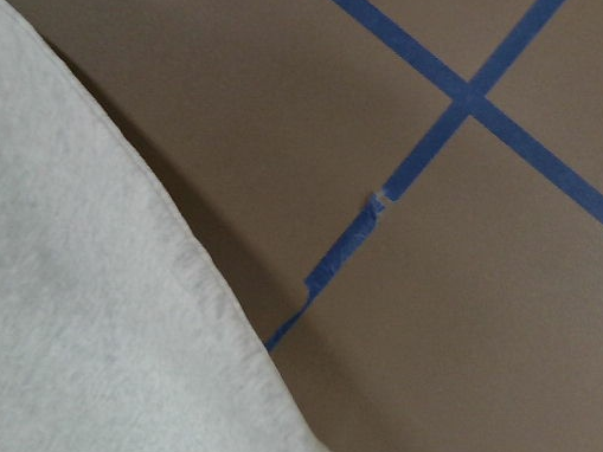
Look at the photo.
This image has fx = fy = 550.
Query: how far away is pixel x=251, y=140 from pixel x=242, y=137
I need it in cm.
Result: 0.5 cm
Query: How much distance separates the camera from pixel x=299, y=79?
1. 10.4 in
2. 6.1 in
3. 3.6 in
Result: 1
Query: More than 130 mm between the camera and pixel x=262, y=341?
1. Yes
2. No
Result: 1
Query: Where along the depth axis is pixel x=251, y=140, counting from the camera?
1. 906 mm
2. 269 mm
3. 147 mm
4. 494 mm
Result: 2
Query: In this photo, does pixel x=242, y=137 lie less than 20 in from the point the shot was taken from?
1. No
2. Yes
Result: 2
